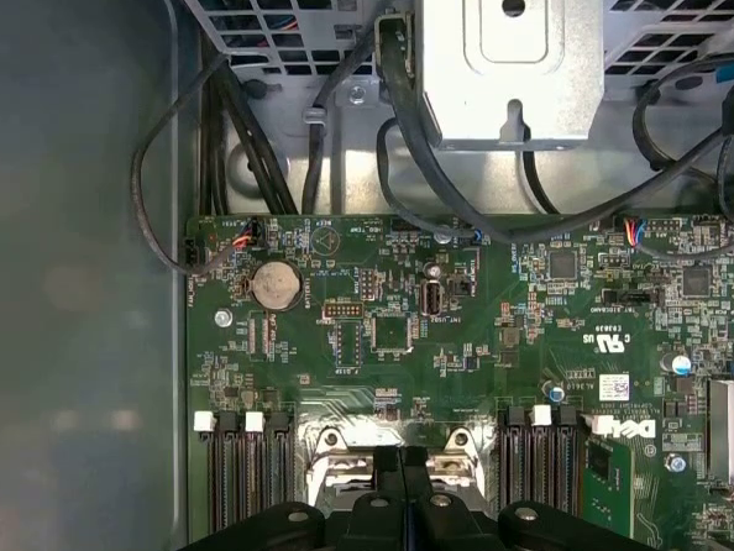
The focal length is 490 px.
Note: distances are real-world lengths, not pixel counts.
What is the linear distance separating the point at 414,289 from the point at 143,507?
133 mm

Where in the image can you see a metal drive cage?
(512, 50)

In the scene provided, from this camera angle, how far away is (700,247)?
209 millimetres

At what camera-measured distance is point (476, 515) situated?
11.0 centimetres

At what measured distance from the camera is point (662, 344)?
0.21 metres

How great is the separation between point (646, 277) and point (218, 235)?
186mm

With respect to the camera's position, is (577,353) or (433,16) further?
(577,353)

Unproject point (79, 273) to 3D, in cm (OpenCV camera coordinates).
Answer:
(-8.3, -0.1, 14.2)

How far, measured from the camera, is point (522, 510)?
0.353 feet

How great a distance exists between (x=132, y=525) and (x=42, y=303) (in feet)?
0.30

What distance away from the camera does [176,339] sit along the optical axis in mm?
207

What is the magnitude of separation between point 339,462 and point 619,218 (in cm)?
15.3

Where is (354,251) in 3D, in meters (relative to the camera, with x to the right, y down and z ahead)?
(-0.006, -0.010, 0.211)

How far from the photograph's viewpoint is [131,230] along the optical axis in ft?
0.57

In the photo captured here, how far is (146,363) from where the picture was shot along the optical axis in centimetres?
18.3

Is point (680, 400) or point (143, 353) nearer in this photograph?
point (143, 353)

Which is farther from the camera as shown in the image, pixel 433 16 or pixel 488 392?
pixel 488 392

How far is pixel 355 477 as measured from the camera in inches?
7.91
